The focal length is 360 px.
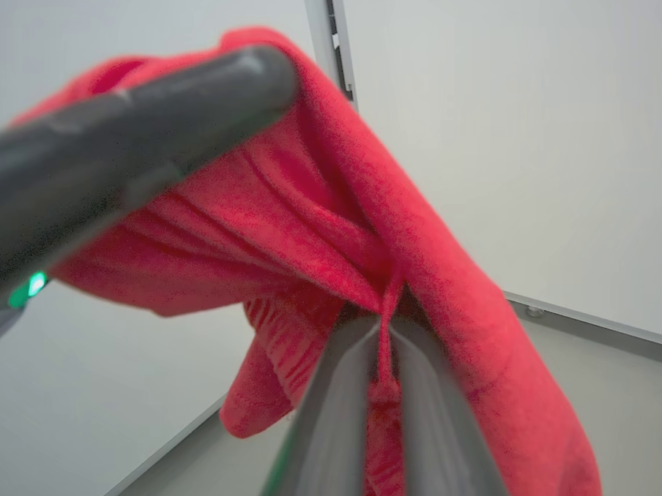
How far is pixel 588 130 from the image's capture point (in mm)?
482

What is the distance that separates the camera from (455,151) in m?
0.640

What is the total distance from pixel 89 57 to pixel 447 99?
0.513 m

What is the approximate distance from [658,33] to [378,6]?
1.371 ft

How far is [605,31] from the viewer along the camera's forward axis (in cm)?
41.5

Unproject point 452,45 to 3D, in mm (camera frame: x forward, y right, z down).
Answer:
(553, 196, -329)

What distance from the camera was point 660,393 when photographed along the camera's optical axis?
54.0 cm

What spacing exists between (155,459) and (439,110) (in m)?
0.758

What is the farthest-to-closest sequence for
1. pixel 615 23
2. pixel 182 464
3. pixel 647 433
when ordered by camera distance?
pixel 182 464 → pixel 647 433 → pixel 615 23

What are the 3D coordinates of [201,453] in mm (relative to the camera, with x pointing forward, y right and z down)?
(654, -225, 361)

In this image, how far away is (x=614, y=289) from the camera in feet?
1.841

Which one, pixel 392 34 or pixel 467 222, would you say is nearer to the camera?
pixel 392 34

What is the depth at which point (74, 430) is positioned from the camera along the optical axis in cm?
50.3

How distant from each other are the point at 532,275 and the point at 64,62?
770mm

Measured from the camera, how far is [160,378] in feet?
1.881

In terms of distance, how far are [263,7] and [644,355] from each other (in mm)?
911

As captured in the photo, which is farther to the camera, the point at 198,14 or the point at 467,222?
the point at 467,222

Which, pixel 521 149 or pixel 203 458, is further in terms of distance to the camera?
pixel 203 458

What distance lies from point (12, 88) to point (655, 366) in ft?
3.340

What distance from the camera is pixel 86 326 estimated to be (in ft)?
1.591

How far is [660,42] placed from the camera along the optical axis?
38.4cm

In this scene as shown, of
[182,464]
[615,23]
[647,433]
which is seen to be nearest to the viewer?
[615,23]

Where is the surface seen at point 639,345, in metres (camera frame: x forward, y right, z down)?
(0.623, 0.597, 0.191)
